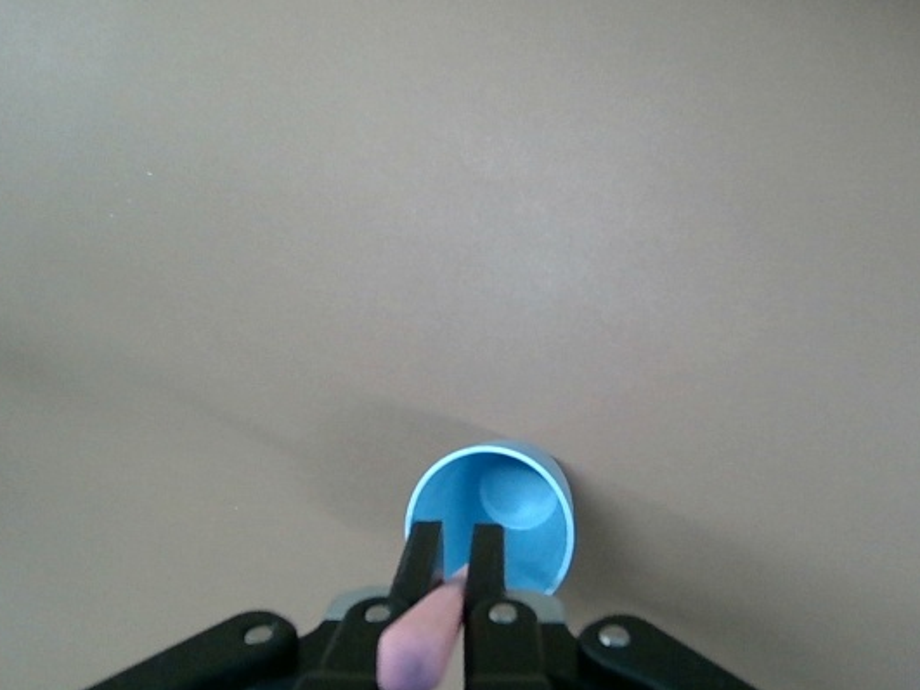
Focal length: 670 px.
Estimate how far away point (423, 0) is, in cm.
43.7
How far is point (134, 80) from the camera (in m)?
0.469
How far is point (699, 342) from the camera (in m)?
0.400
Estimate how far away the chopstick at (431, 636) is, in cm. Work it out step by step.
Physical size ≈ 1.1 cm
Opposite edges: (390, 625), (455, 643)
Size in the image = sqrt((455 - 390)^2 + (643 - 625)^2) = 67 px
Depth = focal length * physical size / size in the image = 670 * 1.1 / 67 = 11.0 cm
